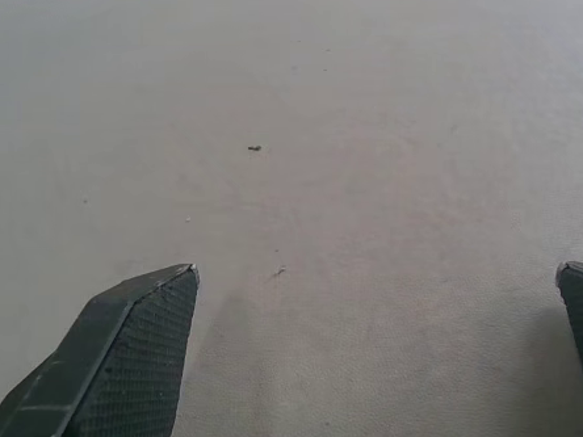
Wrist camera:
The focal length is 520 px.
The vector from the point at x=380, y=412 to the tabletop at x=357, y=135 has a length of 8.5 centimeters.
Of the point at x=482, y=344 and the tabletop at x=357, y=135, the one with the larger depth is the tabletop at x=357, y=135.
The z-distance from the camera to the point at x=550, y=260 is 11.0 centimeters.
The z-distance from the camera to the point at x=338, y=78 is 17.7 centimeters.
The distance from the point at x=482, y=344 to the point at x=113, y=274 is 9.0 centimeters.
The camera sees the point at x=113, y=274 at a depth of 13.4 centimeters.
